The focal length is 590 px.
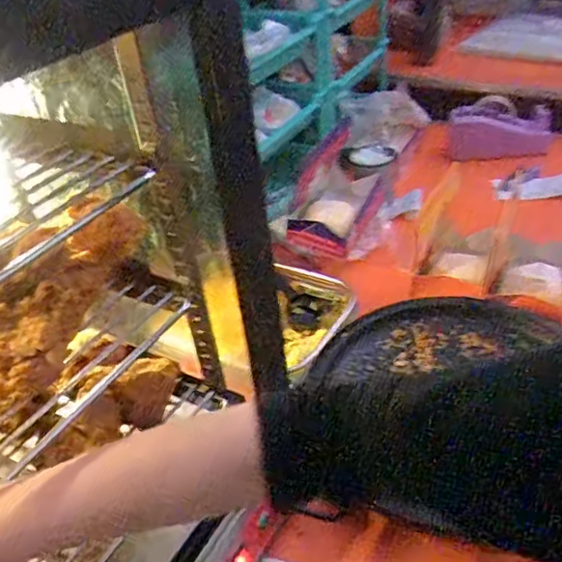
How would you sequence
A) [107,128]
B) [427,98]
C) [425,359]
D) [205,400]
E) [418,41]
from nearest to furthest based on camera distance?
1. [107,128]
2. [205,400]
3. [425,359]
4. [427,98]
5. [418,41]

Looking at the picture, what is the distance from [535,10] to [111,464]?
1.16m

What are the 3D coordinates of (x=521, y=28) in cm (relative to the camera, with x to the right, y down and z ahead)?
(47.9, -50.2, 116.5)

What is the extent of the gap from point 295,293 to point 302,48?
0.41 metres

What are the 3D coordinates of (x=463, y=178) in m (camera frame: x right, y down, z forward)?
(0.346, -0.194, 1.107)

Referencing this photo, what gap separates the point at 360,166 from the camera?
42.48 inches

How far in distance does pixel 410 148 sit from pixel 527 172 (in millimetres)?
235

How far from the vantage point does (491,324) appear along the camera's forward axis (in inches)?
30.59

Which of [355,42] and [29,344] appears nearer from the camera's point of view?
[29,344]

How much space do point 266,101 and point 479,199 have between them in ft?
1.40

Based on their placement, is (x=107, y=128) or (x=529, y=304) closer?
(x=107, y=128)

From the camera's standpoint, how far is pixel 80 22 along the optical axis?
0.48 m

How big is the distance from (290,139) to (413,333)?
1.539 ft

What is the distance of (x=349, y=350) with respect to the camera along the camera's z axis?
30.33 inches

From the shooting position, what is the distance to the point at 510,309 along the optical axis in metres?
0.80

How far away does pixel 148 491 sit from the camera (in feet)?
1.03

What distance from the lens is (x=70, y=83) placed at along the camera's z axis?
18.46 inches

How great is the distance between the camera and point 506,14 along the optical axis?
45.53 inches

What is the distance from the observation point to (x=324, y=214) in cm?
95.6

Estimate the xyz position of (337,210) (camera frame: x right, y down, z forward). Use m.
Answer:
(0.093, -0.115, 0.964)

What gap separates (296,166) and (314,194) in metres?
0.09

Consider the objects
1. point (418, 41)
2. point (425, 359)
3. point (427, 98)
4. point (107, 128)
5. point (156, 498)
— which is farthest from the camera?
point (418, 41)

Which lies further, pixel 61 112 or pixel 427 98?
pixel 427 98
